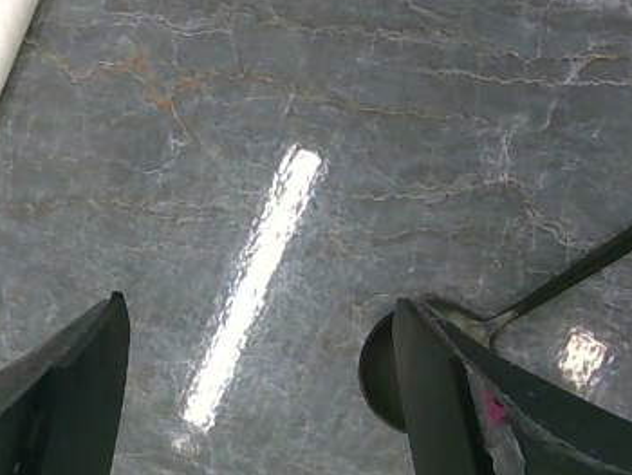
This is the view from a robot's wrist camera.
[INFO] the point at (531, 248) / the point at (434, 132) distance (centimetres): 5.9
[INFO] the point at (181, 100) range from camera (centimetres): 31.7
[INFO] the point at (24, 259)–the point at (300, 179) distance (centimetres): 15.0
